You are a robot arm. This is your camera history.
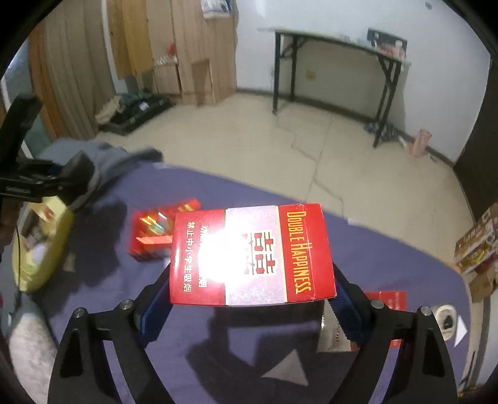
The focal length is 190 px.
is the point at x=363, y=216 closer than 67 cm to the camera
no
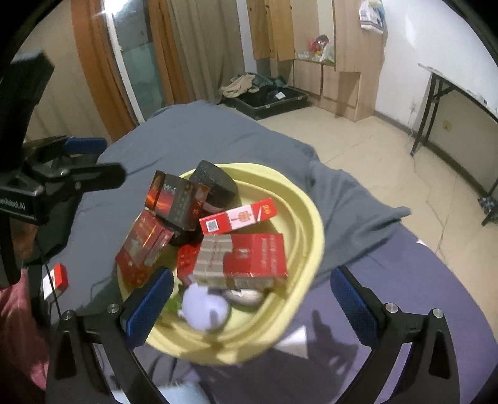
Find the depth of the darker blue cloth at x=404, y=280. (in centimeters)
16.8
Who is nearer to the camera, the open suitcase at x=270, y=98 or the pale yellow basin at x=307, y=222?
pale yellow basin
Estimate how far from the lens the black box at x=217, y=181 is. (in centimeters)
25.6
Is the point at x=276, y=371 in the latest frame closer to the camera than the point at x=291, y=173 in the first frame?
yes
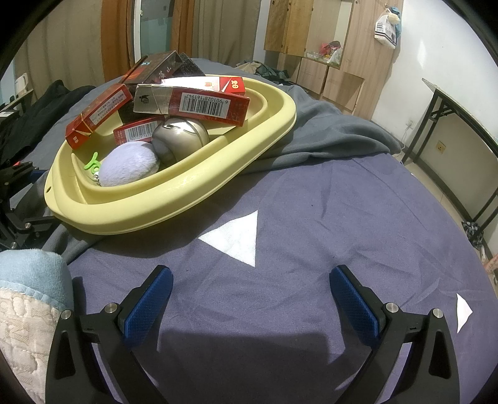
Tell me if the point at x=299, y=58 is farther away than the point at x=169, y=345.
yes
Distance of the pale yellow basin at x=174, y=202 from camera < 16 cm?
yes
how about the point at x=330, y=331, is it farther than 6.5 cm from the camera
yes
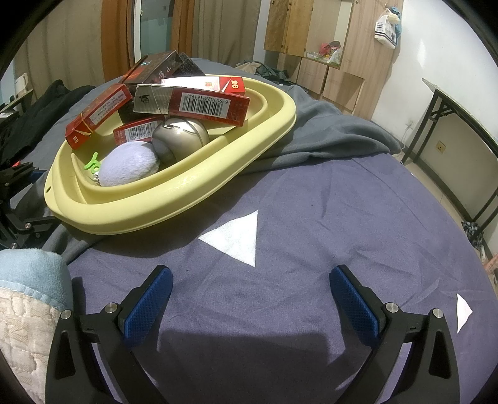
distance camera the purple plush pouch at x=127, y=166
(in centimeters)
11.6
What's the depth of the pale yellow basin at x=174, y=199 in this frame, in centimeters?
9.4
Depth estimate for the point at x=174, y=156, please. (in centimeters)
13.3
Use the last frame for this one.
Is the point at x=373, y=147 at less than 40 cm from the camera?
yes
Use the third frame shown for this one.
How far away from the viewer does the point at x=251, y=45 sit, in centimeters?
153.2
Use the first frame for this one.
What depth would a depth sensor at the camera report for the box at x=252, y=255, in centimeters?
9.6
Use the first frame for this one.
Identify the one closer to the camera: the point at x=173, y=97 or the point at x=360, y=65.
point at x=360, y=65
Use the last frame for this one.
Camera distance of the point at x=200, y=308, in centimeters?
9.7
